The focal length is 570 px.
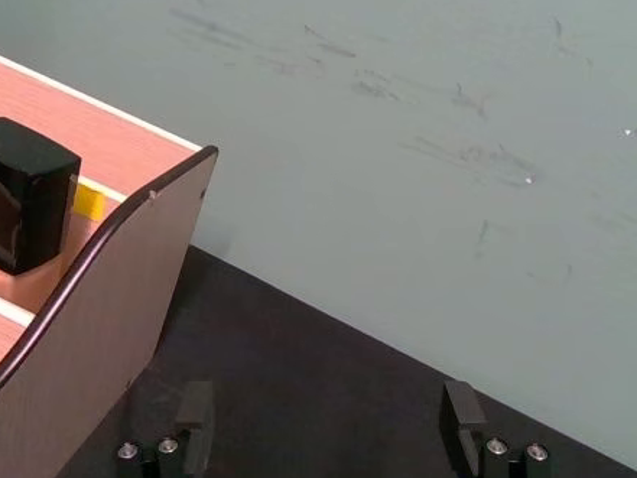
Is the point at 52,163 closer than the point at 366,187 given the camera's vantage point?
Yes

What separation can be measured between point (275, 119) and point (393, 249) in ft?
0.41

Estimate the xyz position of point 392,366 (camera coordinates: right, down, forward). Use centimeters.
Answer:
(5.2, 8.9, 40.3)

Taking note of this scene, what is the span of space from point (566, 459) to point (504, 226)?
0.534 feet

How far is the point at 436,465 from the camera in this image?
34.3 centimetres

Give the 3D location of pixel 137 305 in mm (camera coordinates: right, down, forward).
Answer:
(-81, 30, 253)

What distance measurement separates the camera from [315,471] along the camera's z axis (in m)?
0.30

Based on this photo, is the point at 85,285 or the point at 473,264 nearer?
the point at 85,285

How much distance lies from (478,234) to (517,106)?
89mm

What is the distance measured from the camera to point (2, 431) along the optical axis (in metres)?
0.17

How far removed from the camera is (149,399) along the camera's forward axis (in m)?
0.30

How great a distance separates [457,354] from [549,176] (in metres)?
0.15

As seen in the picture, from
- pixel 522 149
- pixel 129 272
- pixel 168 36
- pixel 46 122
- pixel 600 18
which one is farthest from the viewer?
pixel 168 36

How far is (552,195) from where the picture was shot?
14.57 inches

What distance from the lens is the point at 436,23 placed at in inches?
13.81

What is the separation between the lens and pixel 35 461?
0.21 metres

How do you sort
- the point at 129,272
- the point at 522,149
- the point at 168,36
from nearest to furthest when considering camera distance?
the point at 129,272
the point at 522,149
the point at 168,36

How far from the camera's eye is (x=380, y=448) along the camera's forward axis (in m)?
0.34

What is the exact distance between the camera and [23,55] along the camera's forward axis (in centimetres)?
44.1

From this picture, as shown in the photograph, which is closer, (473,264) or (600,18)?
(600,18)

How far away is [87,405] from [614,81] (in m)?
0.33

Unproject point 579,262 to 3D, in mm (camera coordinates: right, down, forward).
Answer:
(173, 15, 381)

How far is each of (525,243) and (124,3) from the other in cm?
32.9
